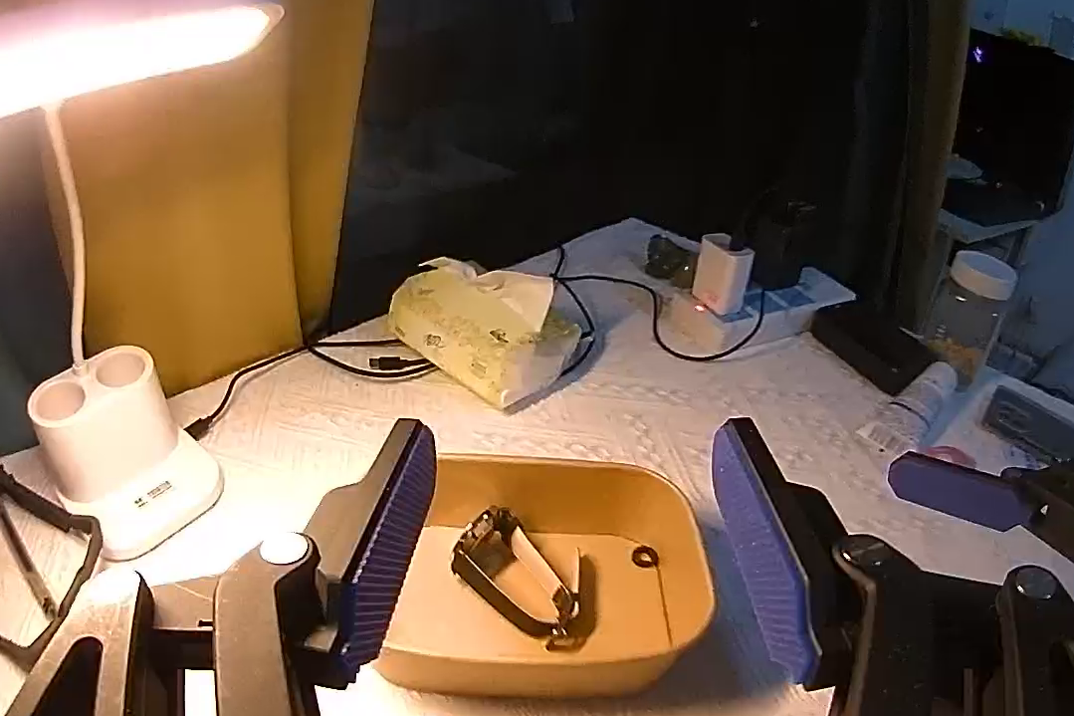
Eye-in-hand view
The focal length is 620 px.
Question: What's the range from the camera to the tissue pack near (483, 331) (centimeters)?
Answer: 40.6 centimeters

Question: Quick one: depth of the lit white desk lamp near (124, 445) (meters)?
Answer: 0.273 meters

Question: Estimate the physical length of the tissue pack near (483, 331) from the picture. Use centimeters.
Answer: 12.8 centimeters

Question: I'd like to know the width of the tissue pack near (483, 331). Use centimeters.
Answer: 8.9 centimeters

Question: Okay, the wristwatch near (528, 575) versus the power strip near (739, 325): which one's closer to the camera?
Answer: The wristwatch

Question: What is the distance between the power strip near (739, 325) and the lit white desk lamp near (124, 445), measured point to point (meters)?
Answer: 0.464 meters

